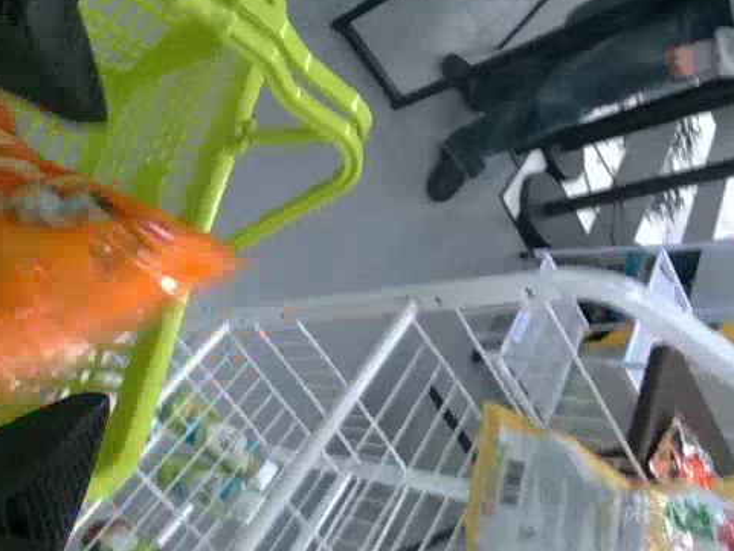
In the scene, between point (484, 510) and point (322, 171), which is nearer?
point (484, 510)

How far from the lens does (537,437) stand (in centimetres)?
46.6

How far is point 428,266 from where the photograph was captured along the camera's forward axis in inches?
78.87

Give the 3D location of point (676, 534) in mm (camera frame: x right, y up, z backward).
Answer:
(196, -165, -394)

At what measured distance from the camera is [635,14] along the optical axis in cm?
166.6

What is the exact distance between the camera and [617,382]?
195.7 centimetres

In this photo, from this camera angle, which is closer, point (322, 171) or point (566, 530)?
point (566, 530)

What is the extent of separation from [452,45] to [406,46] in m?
0.263

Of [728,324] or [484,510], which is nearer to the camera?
[484,510]

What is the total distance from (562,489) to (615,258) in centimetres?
222.5

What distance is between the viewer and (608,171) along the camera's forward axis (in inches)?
117.52

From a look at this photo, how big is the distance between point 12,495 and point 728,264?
272.0 centimetres

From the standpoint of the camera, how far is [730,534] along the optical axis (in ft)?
1.286

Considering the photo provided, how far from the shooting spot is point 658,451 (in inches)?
45.23

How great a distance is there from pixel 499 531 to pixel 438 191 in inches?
65.05

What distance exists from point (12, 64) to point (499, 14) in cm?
261.2

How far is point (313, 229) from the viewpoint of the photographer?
66.52 inches

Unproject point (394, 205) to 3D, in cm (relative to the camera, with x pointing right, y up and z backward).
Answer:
(8.5, 22.5, -192.0)

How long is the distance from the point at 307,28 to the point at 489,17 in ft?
3.256

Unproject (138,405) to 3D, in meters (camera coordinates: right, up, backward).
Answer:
(-0.124, -0.070, -0.322)

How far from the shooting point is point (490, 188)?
227.5cm

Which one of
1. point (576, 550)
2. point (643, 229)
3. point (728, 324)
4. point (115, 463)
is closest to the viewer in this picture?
point (115, 463)

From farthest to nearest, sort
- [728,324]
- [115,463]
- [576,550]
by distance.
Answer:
[728,324] > [576,550] > [115,463]
